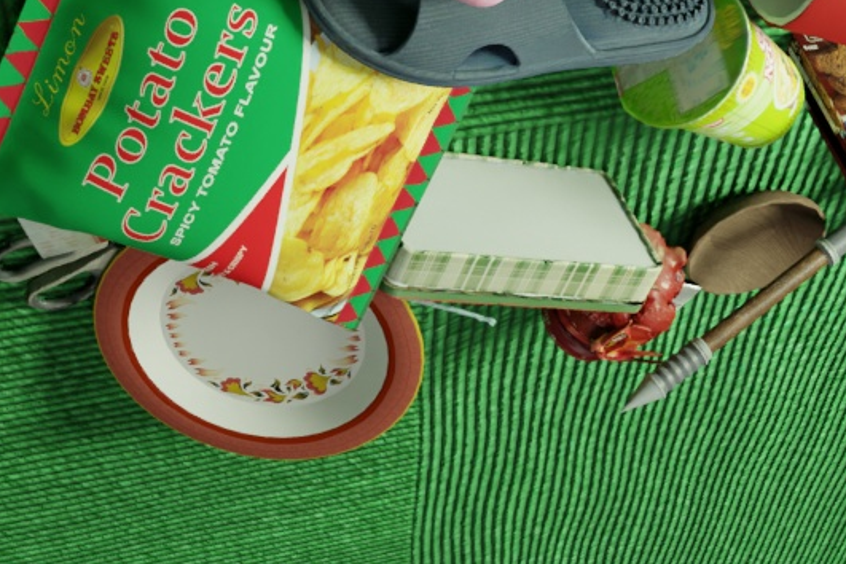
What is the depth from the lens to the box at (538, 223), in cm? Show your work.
Opposite edges: (395, 255), (660, 271)
Actual size across the line of sight ≈ 18.1 cm
Size in pixels = sqrt((660 - 395)^2 + (271 - 255)^2) = 265 px
Focal length ≈ 1460 px
Depth = focal length * actual size / size in pixels = 1460 * 18.1 / 265 = 99.7 cm
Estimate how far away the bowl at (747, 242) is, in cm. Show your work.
Opposite edges: (693, 283), (805, 197)
Actual size across the line of sight ≈ 11.1 cm
Size in pixels = sqrt((805 - 693)^2 + (283 - 197)^2) = 141 px
Depth = focal length * actual size / size in pixels = 1460 * 11.1 / 141 = 114.9 cm
